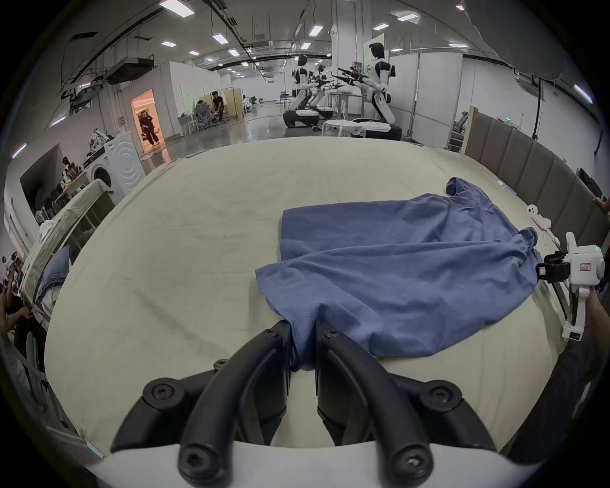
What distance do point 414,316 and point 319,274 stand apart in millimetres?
114

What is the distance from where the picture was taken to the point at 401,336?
145mm

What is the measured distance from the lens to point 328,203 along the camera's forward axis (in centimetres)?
34.6

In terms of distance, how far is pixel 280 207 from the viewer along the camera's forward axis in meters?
0.34

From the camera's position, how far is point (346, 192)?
379 millimetres

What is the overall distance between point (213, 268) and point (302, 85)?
12.601ft

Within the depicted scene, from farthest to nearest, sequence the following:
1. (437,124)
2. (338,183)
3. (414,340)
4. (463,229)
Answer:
(437,124) → (338,183) → (463,229) → (414,340)

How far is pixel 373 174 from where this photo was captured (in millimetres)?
451

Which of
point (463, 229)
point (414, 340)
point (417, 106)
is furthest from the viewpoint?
point (417, 106)

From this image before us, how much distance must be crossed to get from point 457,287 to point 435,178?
18.14 inches

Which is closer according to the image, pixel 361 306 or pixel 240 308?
pixel 361 306

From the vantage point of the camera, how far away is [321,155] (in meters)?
0.56

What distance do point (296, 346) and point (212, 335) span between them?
139 mm

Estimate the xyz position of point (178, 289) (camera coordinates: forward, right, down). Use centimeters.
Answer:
(21.6, -18.5, 6.5)

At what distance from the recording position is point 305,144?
0.68 meters

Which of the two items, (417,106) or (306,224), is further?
(417,106)

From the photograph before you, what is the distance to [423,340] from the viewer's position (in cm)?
14.4

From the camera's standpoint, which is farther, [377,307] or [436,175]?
[436,175]

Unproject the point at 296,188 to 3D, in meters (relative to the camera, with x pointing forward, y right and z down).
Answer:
(0.395, -0.021, -0.128)

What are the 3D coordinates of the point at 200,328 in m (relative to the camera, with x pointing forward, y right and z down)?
(0.178, -0.126, 0.100)

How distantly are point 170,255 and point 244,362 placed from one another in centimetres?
29.5

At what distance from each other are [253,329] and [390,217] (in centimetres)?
28.6

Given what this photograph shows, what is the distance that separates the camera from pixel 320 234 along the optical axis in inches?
10.97
